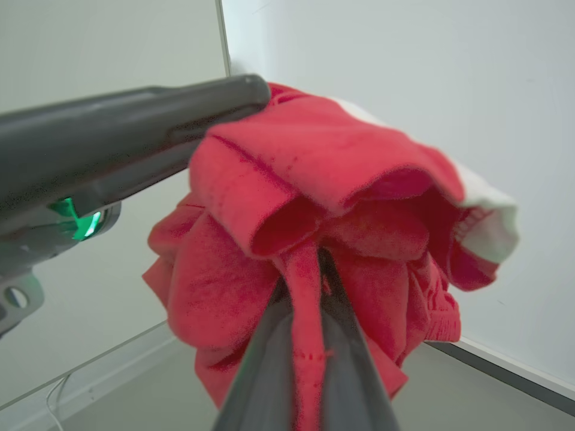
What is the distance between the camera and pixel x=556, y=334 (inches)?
18.9 inches.
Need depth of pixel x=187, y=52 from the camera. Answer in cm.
74.2 centimetres.
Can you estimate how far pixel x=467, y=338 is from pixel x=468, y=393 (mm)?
120 millimetres.
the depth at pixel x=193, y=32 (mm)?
743 millimetres.
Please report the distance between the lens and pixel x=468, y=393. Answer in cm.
56.3 centimetres.
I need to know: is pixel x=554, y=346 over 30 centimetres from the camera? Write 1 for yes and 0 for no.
1
